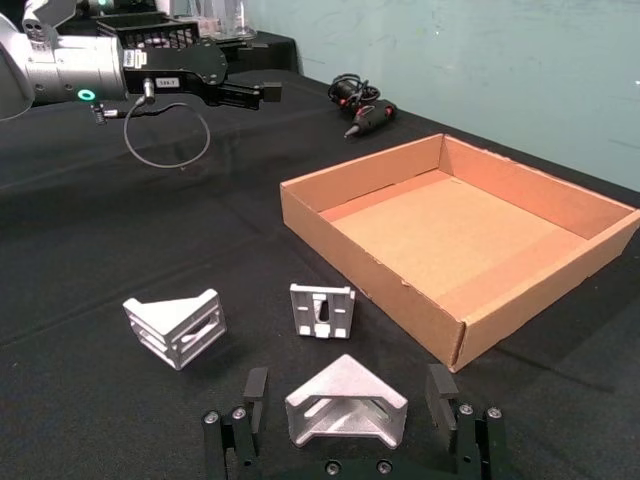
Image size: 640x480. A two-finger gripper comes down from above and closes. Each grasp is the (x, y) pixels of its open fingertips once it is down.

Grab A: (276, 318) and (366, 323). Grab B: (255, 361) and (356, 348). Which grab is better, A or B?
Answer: A

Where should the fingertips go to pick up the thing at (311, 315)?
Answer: [[273, 327], [367, 320]]

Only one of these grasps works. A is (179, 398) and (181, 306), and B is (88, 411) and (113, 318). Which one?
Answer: A

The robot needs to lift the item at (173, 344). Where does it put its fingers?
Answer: [[111, 343], [245, 336]]

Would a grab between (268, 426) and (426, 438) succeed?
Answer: Yes

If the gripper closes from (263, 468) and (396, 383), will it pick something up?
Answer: Yes

